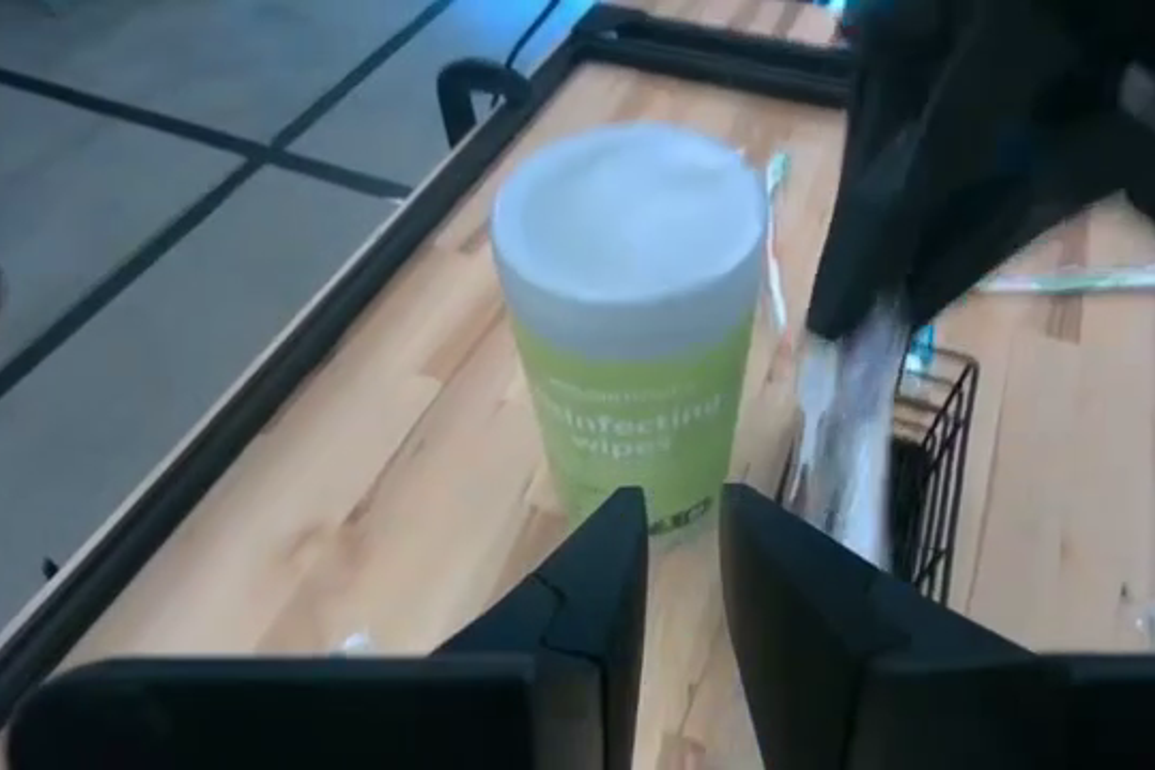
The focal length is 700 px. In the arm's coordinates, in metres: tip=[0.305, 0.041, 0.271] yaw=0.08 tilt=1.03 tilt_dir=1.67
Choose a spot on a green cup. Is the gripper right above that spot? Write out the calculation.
Green cup: at (632, 321)
Going straight down, the gripper lands: below the picture
Gap right in the picture ≈ -0.011 m
Gap up in the picture ≈ 0.115 m
Picture right, in the arm's axes = (cos(yaw), sin(yaw)) = (cos(0.08), sin(0.08)) = (0.997, 0.080)
Picture up, in the arm's axes = (-sin(yaw), cos(yaw)) = (-0.080, 0.997)
Move = gap right × picture right + gap up × picture up = -0.011 × (0.997, 0.080) + 0.115 × (-0.080, 0.997) = (-0.020, 0.114) m
New position = tip + move = (0.305, 0.041) + (-0.020, 0.114) = (0.285, 0.155) m
Distance to move = √((-0.020)² + 0.114²) = 0.116 m
Lined up (within 0.02 m)? 0.116 ≥ 0.02, so no
